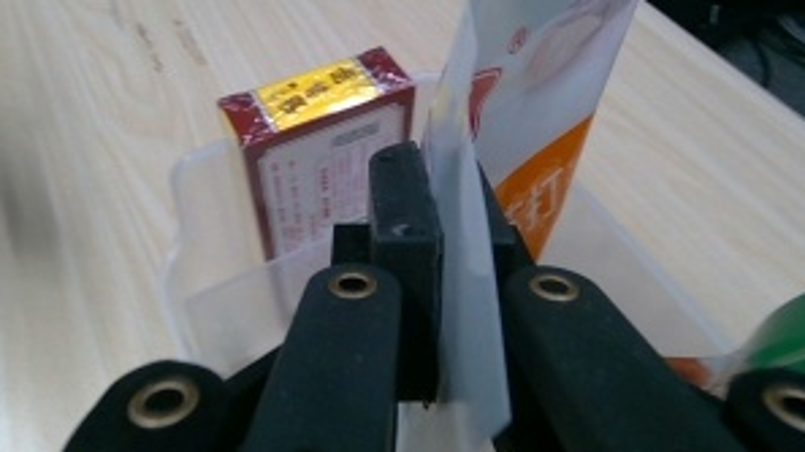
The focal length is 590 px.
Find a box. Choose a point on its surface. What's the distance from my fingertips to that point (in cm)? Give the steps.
Where the fingertips would meet: pixel (406, 180), depth ≈ 11.2 cm
Box: pixel (323, 117), depth ≈ 18.0 cm
Forward = object depth − fingertip depth = 18.0 − 11.2 = 6.8 cm
Right of the fingertips ≈ -2.0 cm
Down from the fingertips ≈ -1.5 cm
Total distance = √(forward² + right² + down²) = √(6.8² + (-2.0)² + (-1.5)²) = 7.2 cm
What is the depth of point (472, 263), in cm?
7.2
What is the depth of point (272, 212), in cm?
20.3
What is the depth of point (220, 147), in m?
0.22
